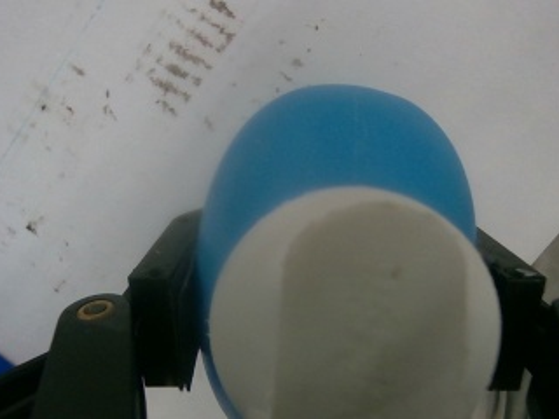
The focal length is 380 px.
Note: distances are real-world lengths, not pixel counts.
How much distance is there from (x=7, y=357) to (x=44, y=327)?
0.034 m

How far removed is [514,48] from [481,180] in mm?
77

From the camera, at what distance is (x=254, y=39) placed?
222mm

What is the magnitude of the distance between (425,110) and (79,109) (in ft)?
0.681

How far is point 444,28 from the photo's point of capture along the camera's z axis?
0.707ft

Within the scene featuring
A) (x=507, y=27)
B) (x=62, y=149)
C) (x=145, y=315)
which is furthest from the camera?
(x=62, y=149)

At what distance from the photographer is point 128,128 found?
0.757 ft

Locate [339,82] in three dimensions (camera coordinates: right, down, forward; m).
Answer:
(0.035, -0.074, 0.222)

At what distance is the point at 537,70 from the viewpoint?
0.215 m

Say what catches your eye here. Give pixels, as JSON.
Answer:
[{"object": "bottle", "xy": [338, 149]}]

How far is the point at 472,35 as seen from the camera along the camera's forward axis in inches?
8.46

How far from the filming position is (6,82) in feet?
0.762

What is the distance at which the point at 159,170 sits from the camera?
232mm

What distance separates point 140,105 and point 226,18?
2.86 inches

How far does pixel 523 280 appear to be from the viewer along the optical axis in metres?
0.074

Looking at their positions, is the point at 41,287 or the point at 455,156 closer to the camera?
the point at 455,156

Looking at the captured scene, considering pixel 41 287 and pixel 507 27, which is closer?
pixel 507 27

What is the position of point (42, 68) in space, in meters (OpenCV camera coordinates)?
(-0.145, -0.086, 0.230)
